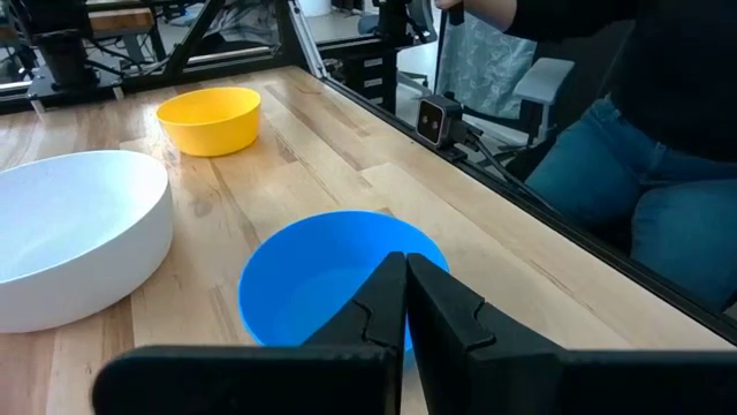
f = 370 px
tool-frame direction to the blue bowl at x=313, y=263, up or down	down
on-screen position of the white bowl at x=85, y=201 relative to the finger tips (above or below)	above
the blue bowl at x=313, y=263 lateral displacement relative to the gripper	left by 2.1 inches
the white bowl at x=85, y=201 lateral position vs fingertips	left by 10.4 inches
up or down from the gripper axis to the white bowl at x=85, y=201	down
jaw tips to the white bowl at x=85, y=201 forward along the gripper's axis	8.4 inches
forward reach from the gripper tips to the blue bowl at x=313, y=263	5.8 inches
